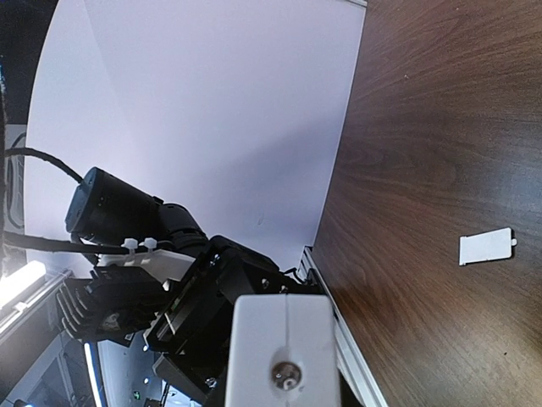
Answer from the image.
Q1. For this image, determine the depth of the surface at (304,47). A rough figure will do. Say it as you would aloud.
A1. six hundred seventy-seven millimetres

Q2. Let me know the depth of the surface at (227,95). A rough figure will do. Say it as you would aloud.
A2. six hundred ninety-three millimetres

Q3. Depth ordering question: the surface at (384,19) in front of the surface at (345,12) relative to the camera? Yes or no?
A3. yes

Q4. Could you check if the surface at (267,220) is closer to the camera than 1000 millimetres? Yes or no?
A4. yes

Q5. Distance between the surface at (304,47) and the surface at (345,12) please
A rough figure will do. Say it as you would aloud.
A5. one hundred seventy-two millimetres

